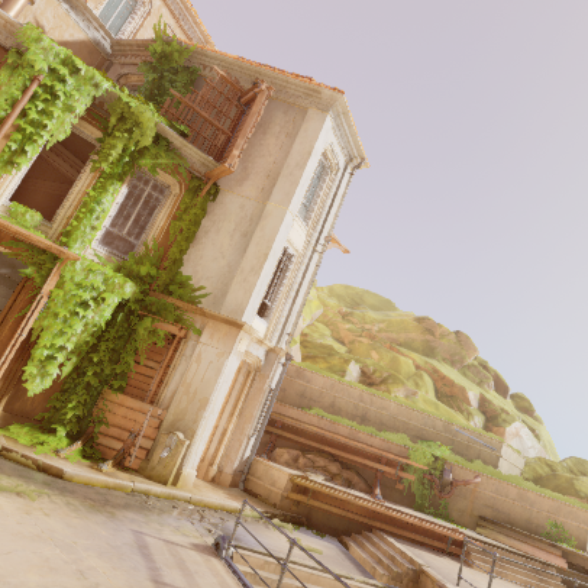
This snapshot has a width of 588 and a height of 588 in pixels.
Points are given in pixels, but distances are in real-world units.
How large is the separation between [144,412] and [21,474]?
348 cm

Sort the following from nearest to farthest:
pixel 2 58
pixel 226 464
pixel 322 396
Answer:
pixel 2 58 → pixel 226 464 → pixel 322 396

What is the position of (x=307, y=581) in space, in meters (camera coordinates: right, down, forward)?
(0.35, 5.92, 9.80)

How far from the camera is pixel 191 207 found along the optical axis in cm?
1472

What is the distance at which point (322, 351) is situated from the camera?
79.3 ft

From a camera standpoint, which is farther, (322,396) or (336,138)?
(322,396)

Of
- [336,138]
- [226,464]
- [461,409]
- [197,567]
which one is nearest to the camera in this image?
[197,567]

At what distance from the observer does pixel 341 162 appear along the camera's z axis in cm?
1757

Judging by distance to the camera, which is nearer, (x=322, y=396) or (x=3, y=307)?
(x=3, y=307)

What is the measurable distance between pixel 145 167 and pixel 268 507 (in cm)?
1064

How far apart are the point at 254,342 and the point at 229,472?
408 cm

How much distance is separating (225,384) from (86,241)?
539cm

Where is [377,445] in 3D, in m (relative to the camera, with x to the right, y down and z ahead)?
(3.17, 5.56, 17.04)

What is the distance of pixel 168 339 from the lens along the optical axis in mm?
14000

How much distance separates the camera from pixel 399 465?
16.2 metres

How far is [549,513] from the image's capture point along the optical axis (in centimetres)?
1597

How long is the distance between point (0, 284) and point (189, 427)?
19.2 ft

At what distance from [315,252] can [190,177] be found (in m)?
5.01

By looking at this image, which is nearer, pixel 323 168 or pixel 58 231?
pixel 58 231

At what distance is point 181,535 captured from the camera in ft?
30.4

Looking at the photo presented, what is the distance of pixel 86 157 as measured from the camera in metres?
16.9

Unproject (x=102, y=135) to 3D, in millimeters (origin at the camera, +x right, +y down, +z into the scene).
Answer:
(-5268, -4478, 13589)

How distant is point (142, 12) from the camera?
1888 cm
